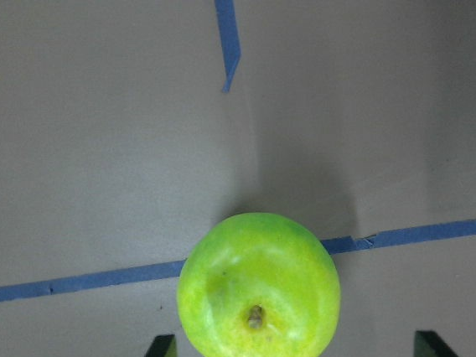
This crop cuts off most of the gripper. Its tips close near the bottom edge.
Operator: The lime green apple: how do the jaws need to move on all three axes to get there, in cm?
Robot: left: 1.4 cm, up: 1.5 cm, forward: 2.0 cm
